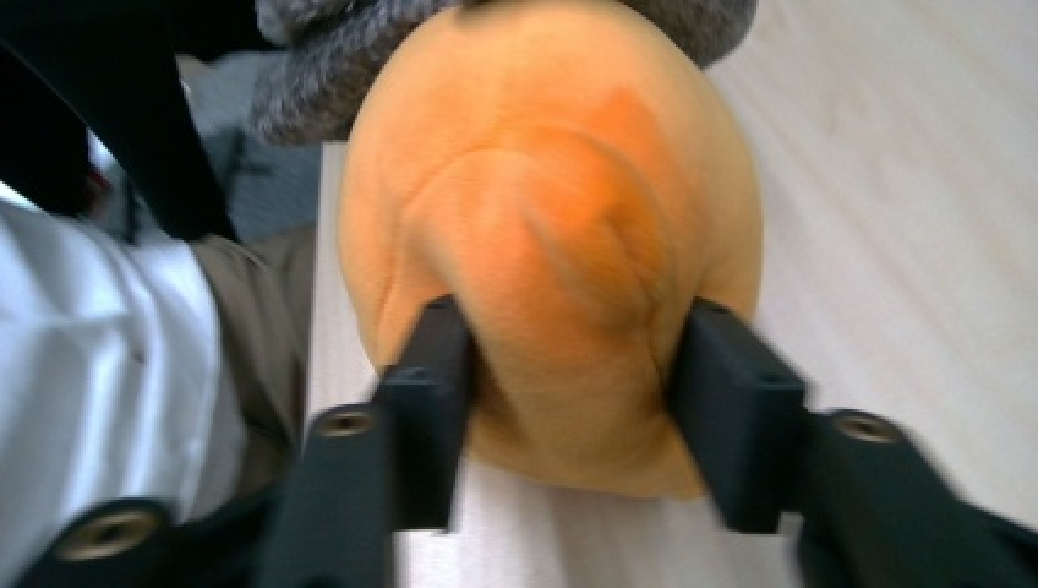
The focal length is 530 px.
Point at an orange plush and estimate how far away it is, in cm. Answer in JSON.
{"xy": [549, 187], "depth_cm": 7.9}
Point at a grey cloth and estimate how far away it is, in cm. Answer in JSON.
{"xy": [343, 35], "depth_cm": 13.9}
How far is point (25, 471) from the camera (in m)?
0.221
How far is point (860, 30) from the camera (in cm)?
27.9
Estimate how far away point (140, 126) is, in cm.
40.5
